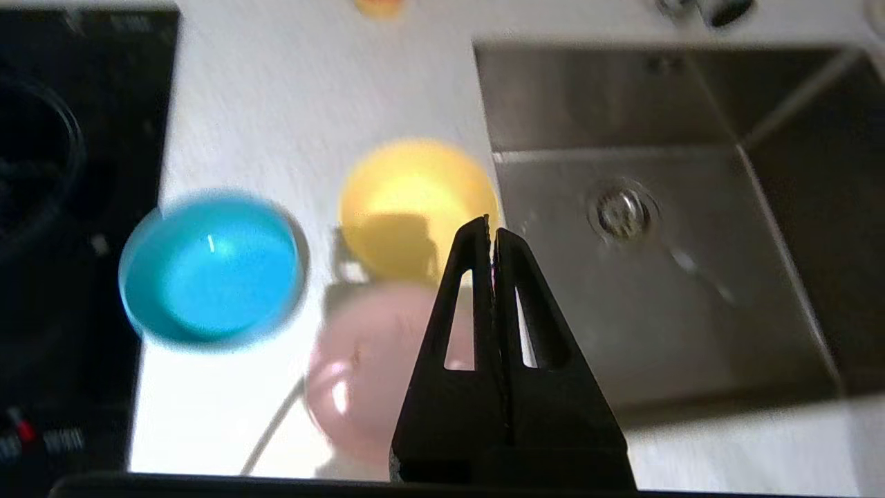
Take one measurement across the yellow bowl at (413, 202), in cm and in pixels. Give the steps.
Physical size ≈ 12.4 cm
Opposite edges: (361, 267), (457, 149)
Apparent size = sqrt((457 - 361)^2 + (267 - 149)^2) = 152 px
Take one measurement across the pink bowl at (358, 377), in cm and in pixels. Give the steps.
Physical size ≈ 11.1 cm
Opposite edges: (338, 449), (385, 285)
Apparent size = sqrt((385 - 338)^2 + (449 - 285)^2) = 171 px
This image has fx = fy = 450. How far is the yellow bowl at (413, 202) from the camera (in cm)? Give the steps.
Depth = focal length * physical size / apparent size = 450 * 12.4 / 152 = 36.7 cm
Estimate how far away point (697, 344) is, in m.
0.631
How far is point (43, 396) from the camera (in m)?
0.310
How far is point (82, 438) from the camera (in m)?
0.305
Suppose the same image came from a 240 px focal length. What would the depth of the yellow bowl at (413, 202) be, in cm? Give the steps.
Depth = focal length * physical size / apparent size = 240 * 12.4 / 152 = 19.6 cm
